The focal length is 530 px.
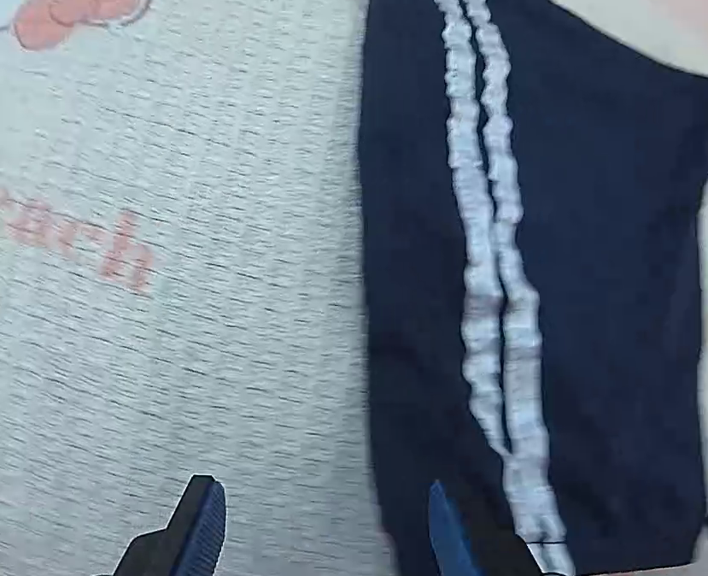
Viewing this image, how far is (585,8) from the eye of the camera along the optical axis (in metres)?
0.29

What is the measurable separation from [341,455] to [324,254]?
0.238ft

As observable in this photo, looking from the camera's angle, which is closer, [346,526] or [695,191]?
[346,526]

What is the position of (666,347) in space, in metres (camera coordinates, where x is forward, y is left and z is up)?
(0.245, -0.168, -0.027)

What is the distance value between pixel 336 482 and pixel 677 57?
0.38m

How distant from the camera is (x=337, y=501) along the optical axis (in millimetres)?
176

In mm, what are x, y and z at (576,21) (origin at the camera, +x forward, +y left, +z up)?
(270, -135, 164)

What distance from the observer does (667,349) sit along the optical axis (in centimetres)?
24.5

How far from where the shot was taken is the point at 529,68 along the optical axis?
0.794 feet

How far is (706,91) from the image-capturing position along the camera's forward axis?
12.31 inches

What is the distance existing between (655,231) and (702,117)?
0.427 feet

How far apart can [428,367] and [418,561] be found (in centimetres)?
7.6

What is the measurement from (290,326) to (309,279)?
0.02 metres

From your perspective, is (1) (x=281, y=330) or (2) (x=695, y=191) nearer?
(1) (x=281, y=330)

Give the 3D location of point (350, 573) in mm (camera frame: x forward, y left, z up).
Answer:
(173, 0, -104)

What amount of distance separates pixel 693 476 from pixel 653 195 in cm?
15.8

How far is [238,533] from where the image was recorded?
0.16 m

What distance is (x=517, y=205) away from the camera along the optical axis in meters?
0.22

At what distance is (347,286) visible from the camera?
19.2cm

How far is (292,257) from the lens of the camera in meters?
0.19
